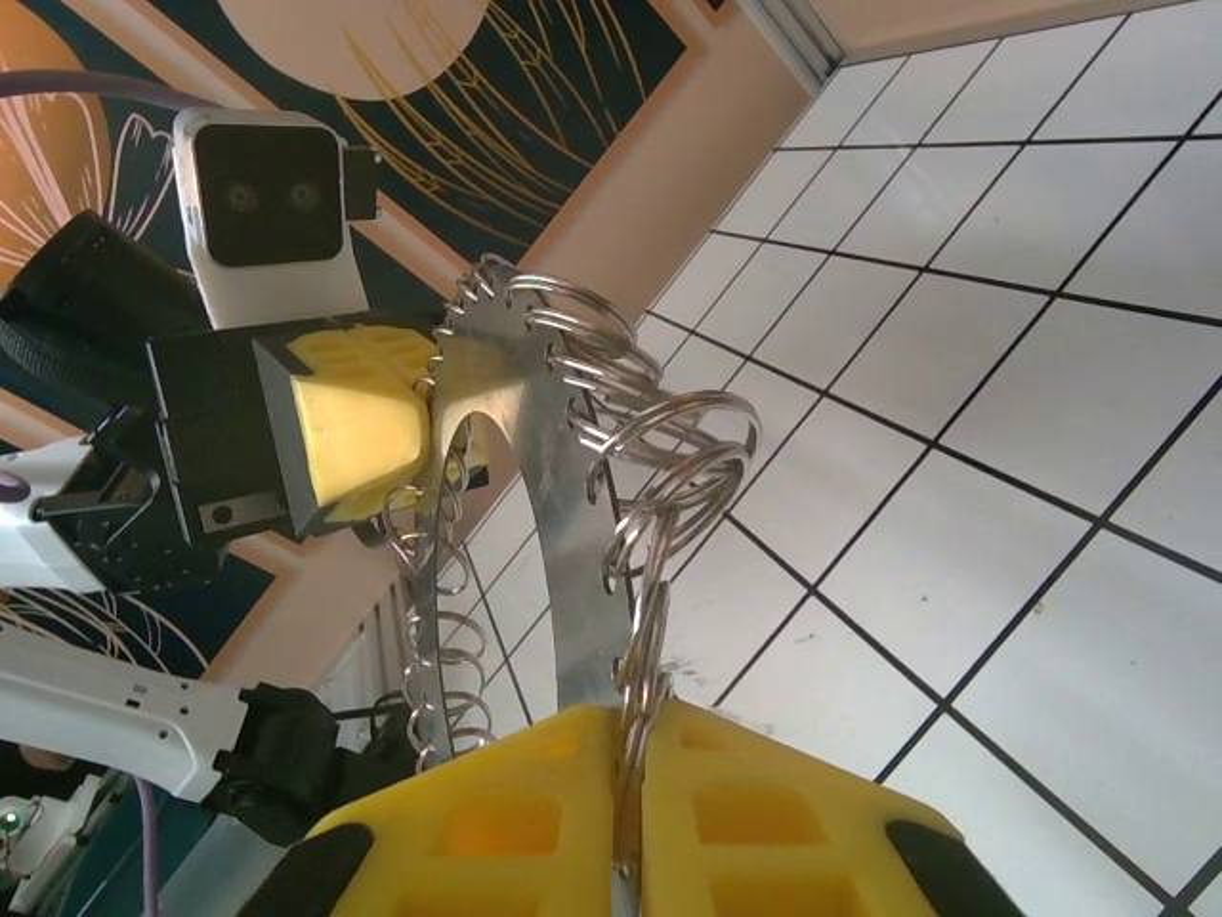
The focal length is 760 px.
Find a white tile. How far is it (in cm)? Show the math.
Pixel: (1096, 386)
Endpoints: (1020, 477), (1154, 318)
Size in pixels = √((1154 - 1020)² + (477 - 318)²) = 208 px
Physical size ≈ 9.4 cm
Depth = focal length · physical size / size in pixels = 760 · 9.4 / 208 = 34.3 cm
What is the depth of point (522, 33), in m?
0.704
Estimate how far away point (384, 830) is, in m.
0.063
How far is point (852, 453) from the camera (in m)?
0.438
